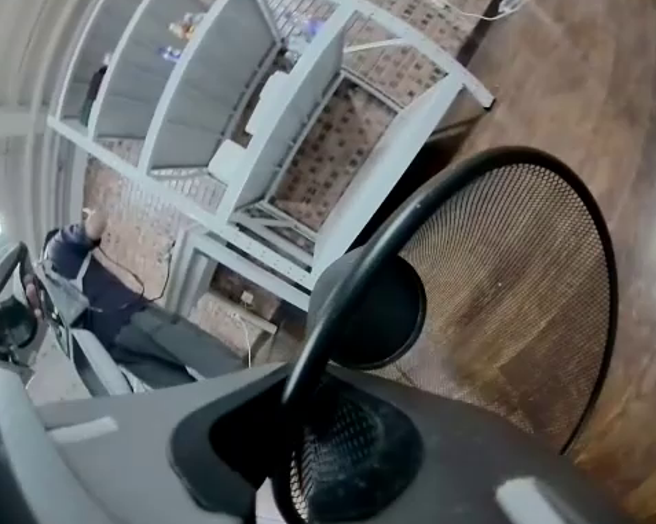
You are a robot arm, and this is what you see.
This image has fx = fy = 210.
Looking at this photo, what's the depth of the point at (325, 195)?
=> 1225 mm
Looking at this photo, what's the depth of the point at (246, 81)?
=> 880 mm
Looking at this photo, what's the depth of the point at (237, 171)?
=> 610 mm
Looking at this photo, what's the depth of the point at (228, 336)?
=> 1737 mm
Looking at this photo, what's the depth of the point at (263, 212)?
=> 1212 mm
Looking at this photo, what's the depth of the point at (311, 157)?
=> 1134 mm
